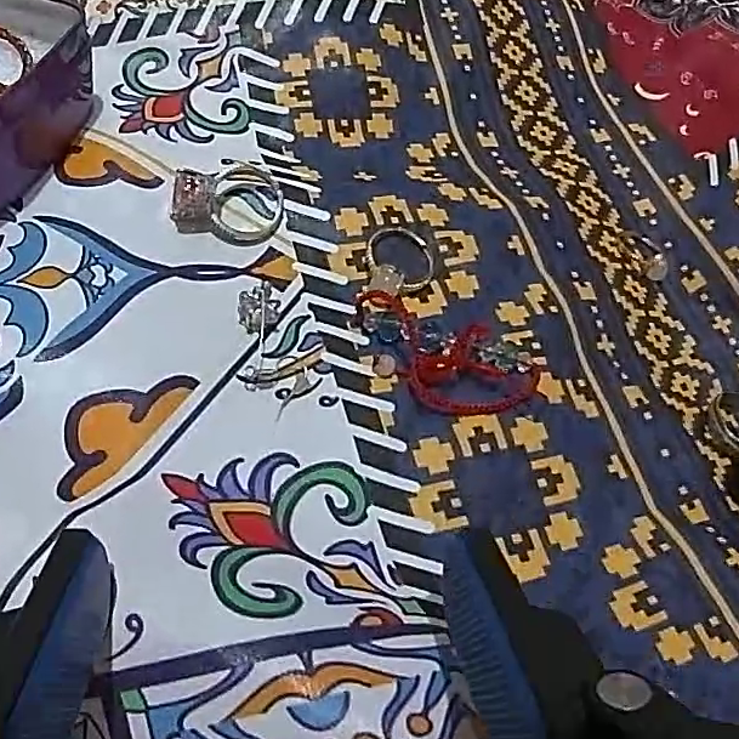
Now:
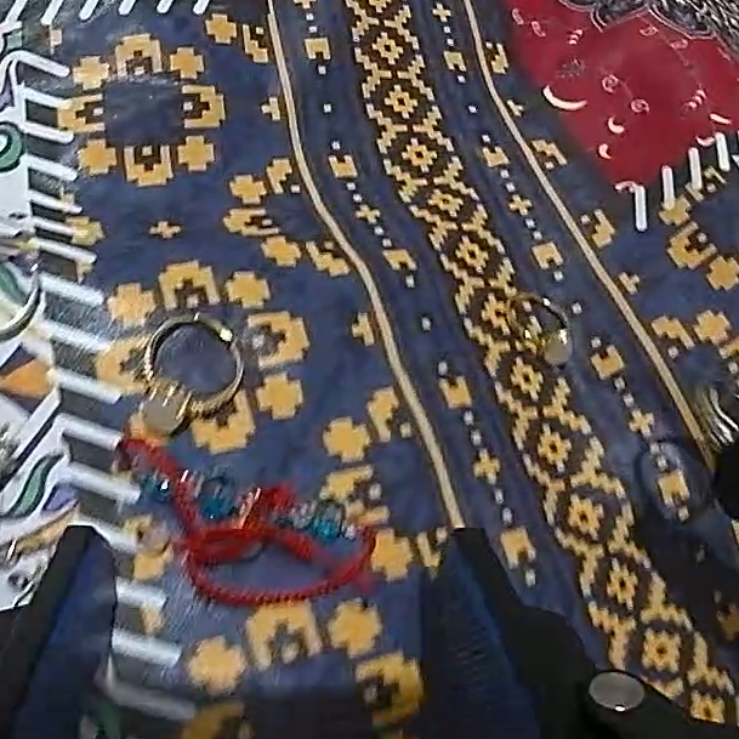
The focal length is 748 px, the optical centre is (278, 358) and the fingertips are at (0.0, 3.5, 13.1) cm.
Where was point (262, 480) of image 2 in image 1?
[456, 333]
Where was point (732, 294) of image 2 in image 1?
out of view
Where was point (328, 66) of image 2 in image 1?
[471, 65]
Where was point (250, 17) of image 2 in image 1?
[411, 27]
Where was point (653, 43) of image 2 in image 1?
[719, 45]
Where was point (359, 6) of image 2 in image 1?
[490, 20]
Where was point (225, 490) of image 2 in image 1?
[431, 336]
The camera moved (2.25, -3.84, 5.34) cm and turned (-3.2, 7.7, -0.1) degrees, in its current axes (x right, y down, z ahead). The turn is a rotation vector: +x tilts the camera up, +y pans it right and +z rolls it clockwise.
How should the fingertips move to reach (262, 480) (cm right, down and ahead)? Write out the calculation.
In image 1: (456, 333)
Lens distortion: small
With the camera's turn undone = (456, 333) rotated by (3.2, -7.7, 0.1) degrees = (353, 292)
Parallax in y = 292 - 480 = -188 px
Pixels from centre = 292 - 358 = -66 px
Depth = (focal length · move down - pixels from centre · move ahead) / parallax = (748 · (-3.84) - (-66) · 5.34) / (-188) = (-2872.32 - (-352.44)) / (-188) = -2519.88 / (-188) = 13.4 cm
Right of the camera = (x - centre x) · depth / focal length = (262 - 278) · 13.4 / 748 = -0.3 cm
Down from the camera = (y - centre y) · depth / focal length = (480 - 358) · 13.4 / 748 = 2.2 cm
Offset = (right, down, depth) - fingertips = (-0.3, 2.2, 13.4) - (0.0, 3.5, 13.1) = (-0.3, -1.3, 0.3) cm
Between the fingers? maybe
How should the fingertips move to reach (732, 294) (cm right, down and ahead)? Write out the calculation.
In image 1: out of view, so can't triangulate
Estimated depth ≈ 16.4 cm
Right of the camera ≈ 11.5 cm
Down from the camera ≈ -1.6 cm
Offset = (right, down, depth) - fingertips = (11.5, -1.6, 16.4) - (0.0, 3.5, 13.1) = (11.5, -5.1, 3.3) cm
Between the fingers? no
